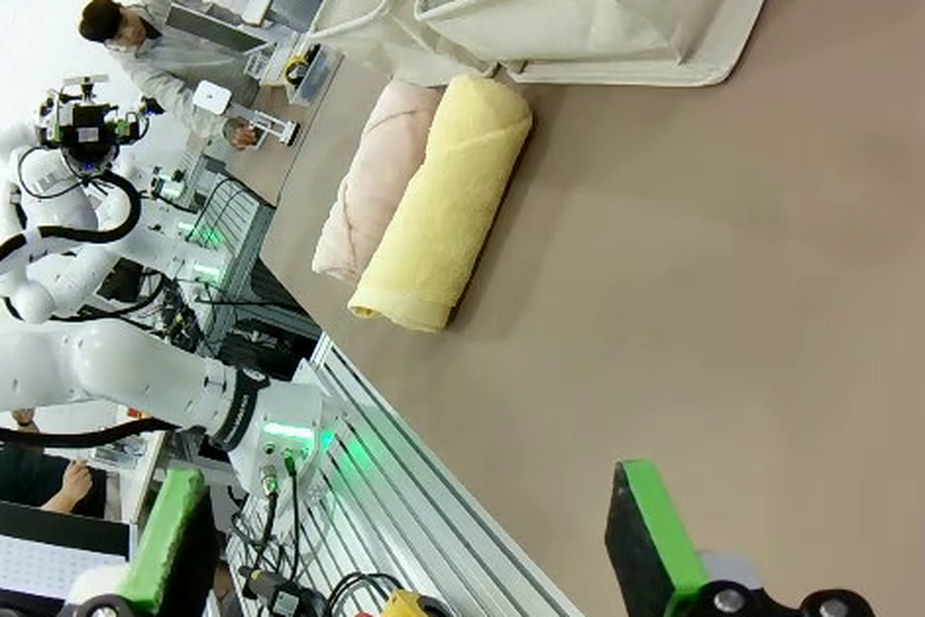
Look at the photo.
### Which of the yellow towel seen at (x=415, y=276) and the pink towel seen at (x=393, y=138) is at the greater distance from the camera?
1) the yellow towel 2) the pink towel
2

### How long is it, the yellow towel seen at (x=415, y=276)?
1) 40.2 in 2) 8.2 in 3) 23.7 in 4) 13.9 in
2

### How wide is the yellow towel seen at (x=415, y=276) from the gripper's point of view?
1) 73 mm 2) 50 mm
1

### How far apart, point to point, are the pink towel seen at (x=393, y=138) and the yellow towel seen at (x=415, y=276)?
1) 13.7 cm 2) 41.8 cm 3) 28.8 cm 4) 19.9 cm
4

